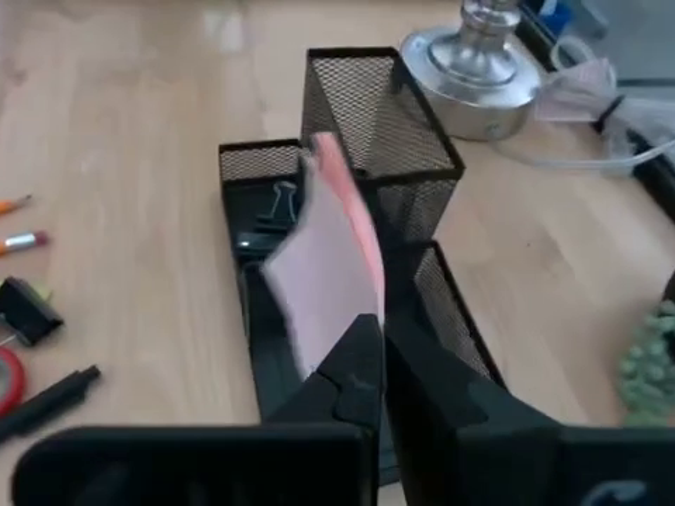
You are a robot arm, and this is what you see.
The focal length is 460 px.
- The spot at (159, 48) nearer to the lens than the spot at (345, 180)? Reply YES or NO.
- NO
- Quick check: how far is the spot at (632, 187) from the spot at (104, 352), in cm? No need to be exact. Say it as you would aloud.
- Forty-one centimetres
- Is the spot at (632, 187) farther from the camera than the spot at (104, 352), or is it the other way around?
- The spot at (632, 187)
